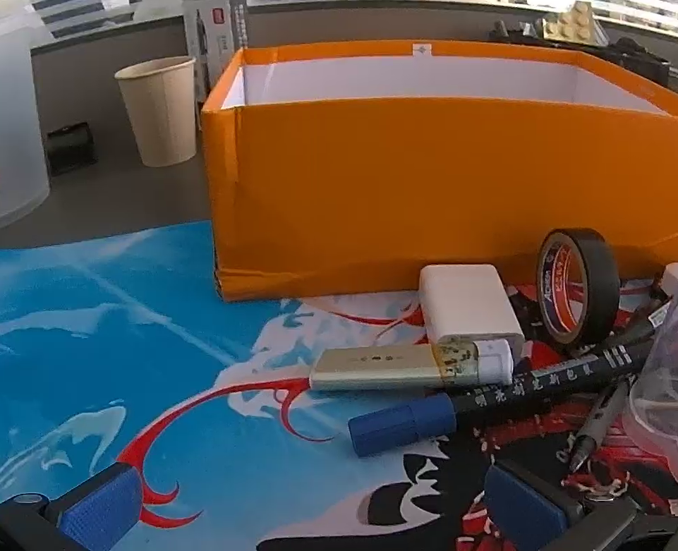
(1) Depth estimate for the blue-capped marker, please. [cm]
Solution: Somewhere near 19 centimetres.
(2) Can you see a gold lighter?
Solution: yes
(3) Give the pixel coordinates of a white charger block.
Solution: (x=466, y=300)
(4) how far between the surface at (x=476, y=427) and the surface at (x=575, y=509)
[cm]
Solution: I'd say 11 centimetres.
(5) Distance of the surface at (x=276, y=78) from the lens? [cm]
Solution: 39 centimetres.
